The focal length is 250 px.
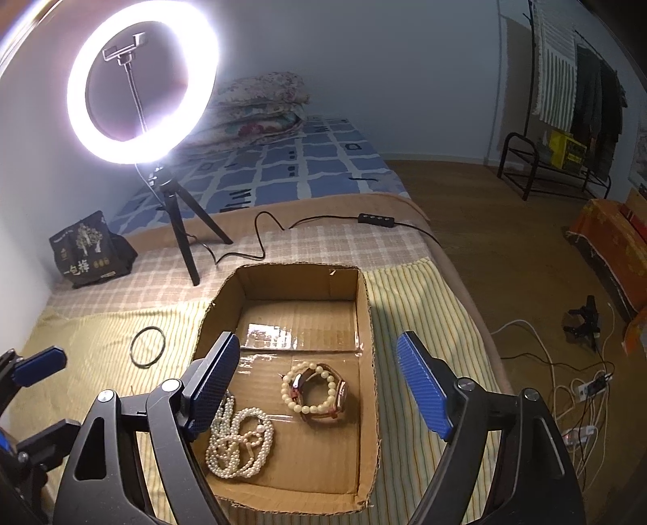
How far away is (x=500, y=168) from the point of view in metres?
1.304

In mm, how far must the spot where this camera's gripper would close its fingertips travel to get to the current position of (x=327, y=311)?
188

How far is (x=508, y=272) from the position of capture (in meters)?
0.773

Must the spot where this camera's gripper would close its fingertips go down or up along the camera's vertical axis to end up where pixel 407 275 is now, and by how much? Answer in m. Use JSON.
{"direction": "up", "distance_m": 0.026}

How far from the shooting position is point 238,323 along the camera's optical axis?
311 mm

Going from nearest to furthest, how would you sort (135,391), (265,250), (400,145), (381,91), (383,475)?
(383,475) < (135,391) < (265,250) < (381,91) < (400,145)

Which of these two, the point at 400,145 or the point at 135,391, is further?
the point at 400,145

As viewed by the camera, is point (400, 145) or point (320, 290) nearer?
point (320, 290)

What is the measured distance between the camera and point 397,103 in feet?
4.186

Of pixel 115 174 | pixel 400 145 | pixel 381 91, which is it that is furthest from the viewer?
pixel 400 145

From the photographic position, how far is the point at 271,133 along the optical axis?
37.58 inches

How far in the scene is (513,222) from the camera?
0.988m

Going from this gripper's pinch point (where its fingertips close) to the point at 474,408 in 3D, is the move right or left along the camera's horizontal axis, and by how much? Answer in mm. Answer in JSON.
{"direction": "right", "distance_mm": 50}

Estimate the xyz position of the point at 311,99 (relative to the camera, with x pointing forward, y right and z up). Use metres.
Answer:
(1.257, -0.037, 1.018)

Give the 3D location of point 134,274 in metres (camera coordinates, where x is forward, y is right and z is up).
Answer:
(0.418, -0.383, -0.012)

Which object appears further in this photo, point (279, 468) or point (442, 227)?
point (442, 227)

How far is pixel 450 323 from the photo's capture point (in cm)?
28.2

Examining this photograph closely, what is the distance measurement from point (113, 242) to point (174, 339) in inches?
10.80

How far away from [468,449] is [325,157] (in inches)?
33.88

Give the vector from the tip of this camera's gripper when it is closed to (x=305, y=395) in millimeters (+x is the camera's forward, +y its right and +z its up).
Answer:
(113, -15, -100)

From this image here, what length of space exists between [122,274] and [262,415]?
0.437 m

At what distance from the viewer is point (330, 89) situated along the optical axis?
3.980ft

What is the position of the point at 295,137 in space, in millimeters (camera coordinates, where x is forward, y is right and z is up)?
(999, -101, 581)

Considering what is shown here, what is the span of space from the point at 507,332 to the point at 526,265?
1.294 feet

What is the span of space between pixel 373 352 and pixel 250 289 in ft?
0.619

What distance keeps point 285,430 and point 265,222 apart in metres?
0.388

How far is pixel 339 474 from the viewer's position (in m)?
0.176
